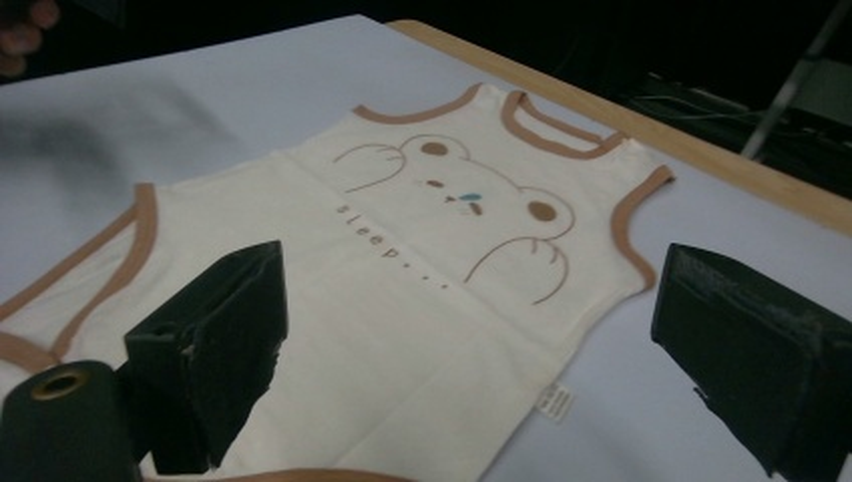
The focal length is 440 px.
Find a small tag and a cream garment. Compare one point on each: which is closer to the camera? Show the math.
Small tag: pixel (555, 400), depth ≈ 21.1 cm
Cream garment: pixel (445, 213), depth ≈ 31.2 cm
Comparison: 21.1 < 31.2
Closer: small tag
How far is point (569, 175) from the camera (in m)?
0.35
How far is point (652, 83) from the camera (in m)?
2.04
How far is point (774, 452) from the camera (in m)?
0.06
